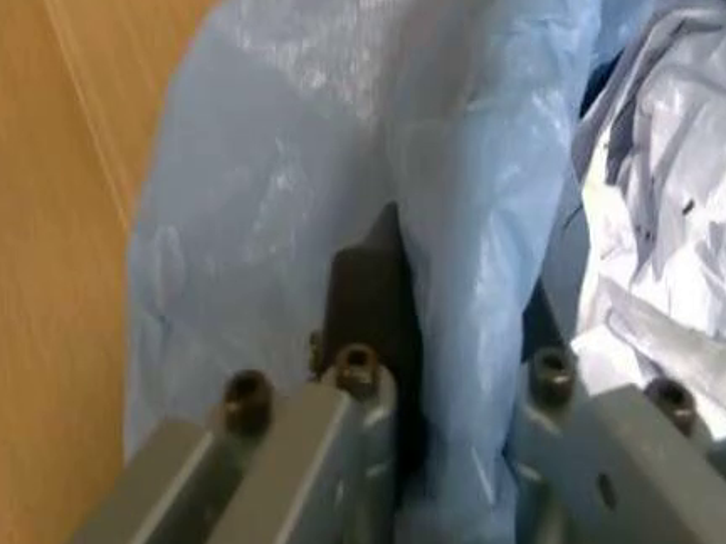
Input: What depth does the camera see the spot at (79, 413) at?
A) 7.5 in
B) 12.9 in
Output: B
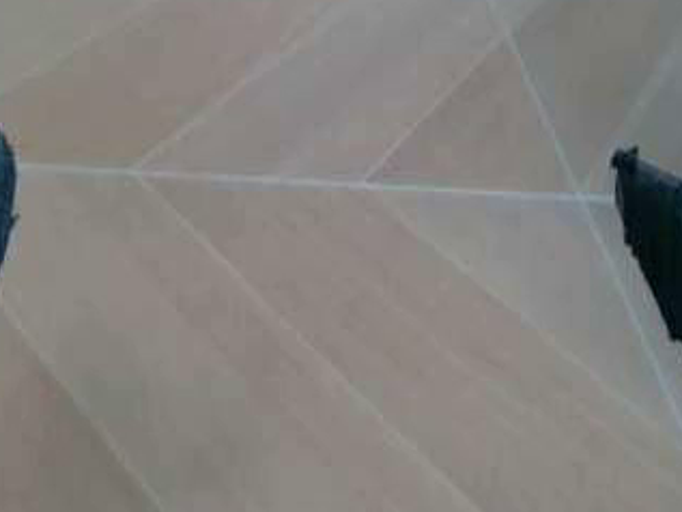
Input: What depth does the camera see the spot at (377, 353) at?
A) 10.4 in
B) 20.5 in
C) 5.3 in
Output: B
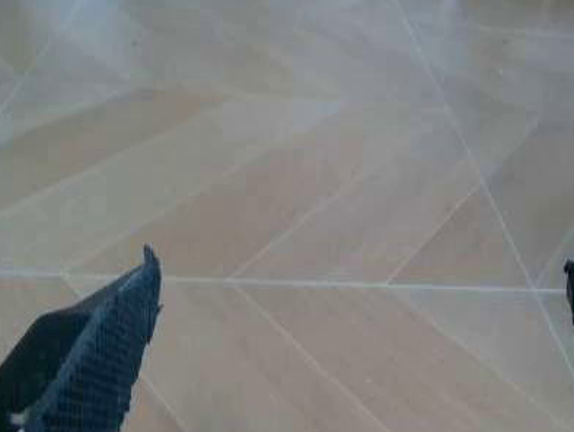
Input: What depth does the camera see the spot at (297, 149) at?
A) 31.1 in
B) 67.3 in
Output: A
